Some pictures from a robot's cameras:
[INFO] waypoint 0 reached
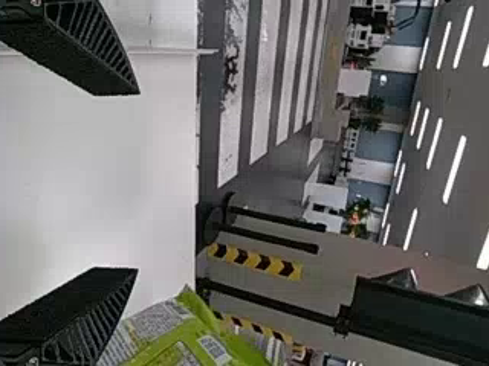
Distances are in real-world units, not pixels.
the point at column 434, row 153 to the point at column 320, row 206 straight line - 295 cm
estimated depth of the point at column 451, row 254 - 496 cm
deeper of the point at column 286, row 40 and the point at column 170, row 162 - The point at column 286, row 40
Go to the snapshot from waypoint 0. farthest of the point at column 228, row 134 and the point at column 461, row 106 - The point at column 461, row 106
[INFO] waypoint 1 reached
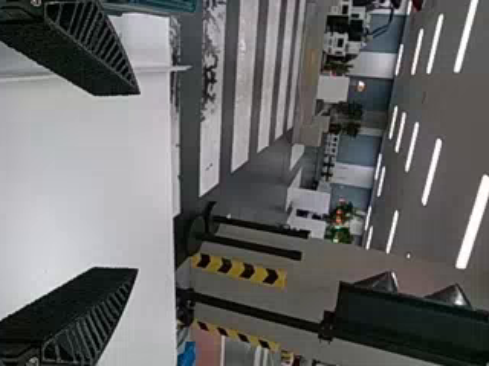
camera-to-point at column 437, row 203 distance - 525 cm
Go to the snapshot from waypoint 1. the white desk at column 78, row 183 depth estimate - 46 cm
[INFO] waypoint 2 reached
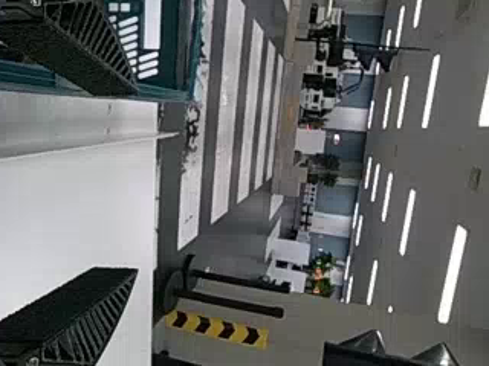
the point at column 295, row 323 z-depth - 261 cm
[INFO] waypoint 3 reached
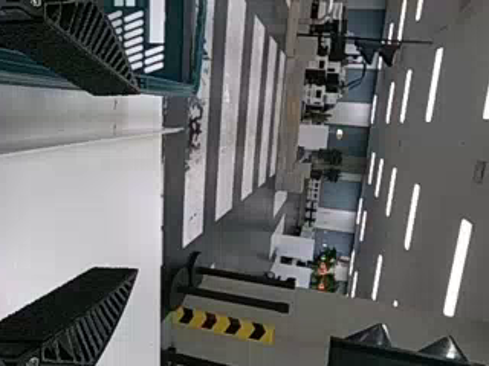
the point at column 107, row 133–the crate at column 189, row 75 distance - 18 cm
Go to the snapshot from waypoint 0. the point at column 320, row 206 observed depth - 783 cm
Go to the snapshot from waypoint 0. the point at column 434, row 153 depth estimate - 755 cm
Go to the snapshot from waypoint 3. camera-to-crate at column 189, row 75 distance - 37 cm
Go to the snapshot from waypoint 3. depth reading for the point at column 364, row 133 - 1312 cm
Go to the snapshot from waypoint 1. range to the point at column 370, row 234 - 1207 cm
